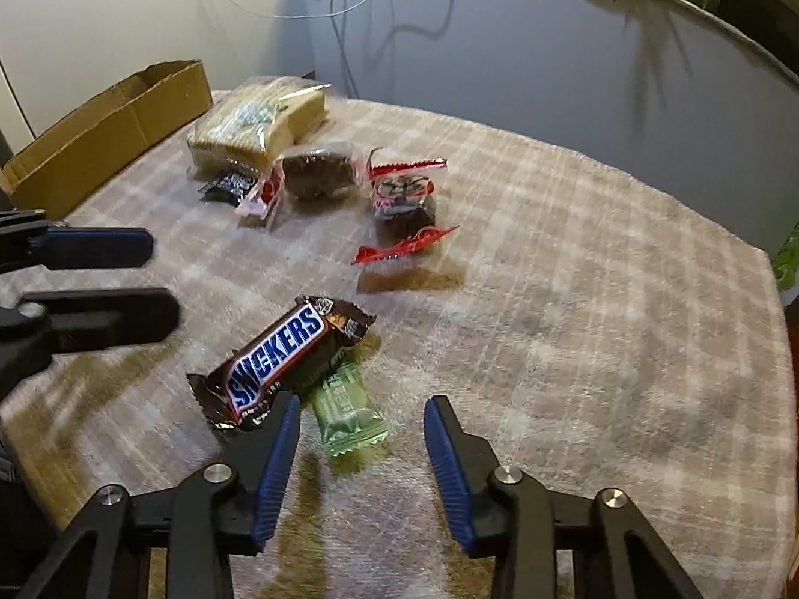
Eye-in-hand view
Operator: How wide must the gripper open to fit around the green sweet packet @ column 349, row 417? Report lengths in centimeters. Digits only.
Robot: 2.3
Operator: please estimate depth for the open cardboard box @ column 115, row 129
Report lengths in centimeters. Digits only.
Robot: 27.5
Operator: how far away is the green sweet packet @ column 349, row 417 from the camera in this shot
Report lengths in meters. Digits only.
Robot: 0.136
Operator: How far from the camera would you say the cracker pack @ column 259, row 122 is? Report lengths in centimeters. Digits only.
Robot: 24.6
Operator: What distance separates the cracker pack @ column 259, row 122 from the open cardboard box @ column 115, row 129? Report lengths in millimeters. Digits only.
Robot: 172
